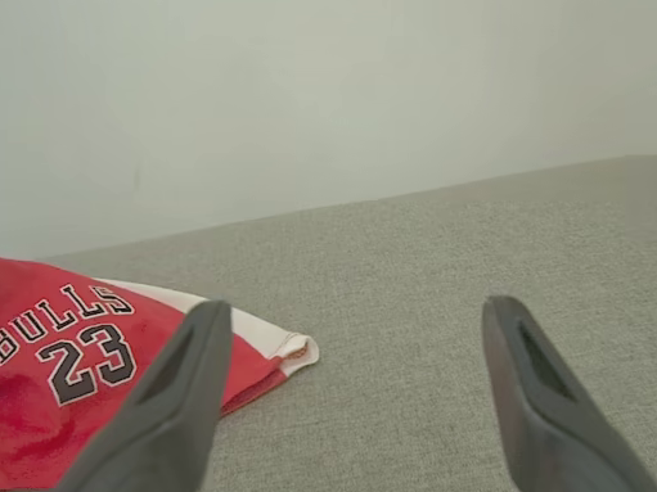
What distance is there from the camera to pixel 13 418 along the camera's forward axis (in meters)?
0.26

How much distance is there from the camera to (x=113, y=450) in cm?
7.8

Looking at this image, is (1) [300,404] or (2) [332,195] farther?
(2) [332,195]

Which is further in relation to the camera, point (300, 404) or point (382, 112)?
point (382, 112)

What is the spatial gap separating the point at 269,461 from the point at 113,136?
44.6 cm

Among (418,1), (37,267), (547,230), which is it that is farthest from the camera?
(418,1)

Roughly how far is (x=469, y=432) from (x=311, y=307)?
12.4 centimetres

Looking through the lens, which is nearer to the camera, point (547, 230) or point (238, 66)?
point (547, 230)

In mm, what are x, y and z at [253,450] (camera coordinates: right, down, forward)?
(-30, 83, 252)

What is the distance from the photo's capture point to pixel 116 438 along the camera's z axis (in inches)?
3.17

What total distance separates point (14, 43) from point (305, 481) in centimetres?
50.5

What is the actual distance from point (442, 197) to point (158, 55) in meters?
0.29

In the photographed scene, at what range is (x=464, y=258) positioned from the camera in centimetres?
36.4

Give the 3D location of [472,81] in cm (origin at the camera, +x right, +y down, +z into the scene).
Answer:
(13.8, -15.6, 60.5)

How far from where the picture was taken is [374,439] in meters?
0.25

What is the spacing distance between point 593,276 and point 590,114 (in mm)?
351

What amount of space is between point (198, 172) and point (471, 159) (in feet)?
0.88

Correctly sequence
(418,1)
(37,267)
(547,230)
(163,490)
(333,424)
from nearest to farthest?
(163,490), (333,424), (37,267), (547,230), (418,1)

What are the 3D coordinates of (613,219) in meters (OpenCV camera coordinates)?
(0.181, -0.018, 0.388)

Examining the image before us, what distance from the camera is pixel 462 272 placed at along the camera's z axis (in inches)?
13.77

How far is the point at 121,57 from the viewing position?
0.59 m

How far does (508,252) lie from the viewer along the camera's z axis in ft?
1.20

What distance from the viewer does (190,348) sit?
97 mm
